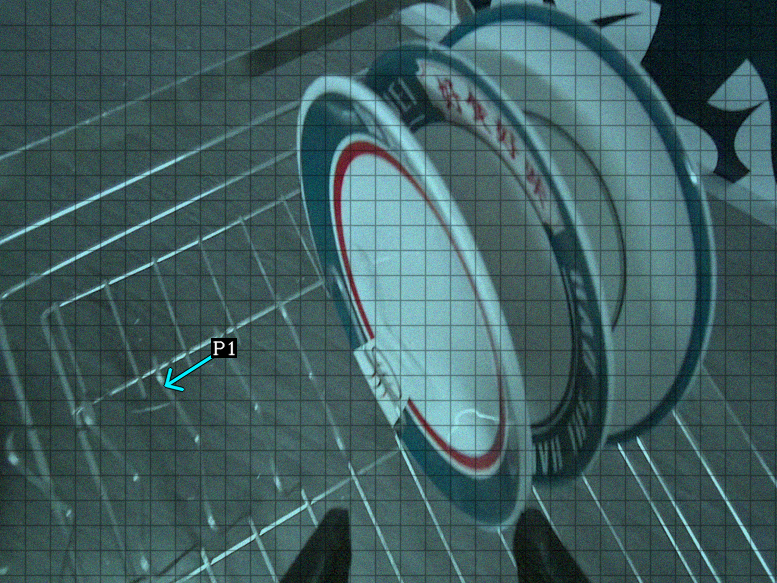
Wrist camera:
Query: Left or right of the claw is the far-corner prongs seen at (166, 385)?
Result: Left
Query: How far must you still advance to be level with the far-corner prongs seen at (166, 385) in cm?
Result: 15.1 centimeters
